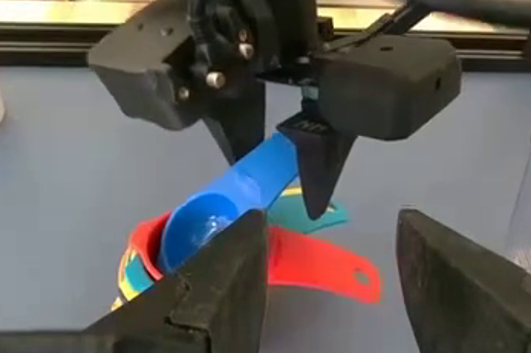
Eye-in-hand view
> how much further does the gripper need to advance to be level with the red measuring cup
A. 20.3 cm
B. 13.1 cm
B.
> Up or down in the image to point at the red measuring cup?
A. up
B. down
B.
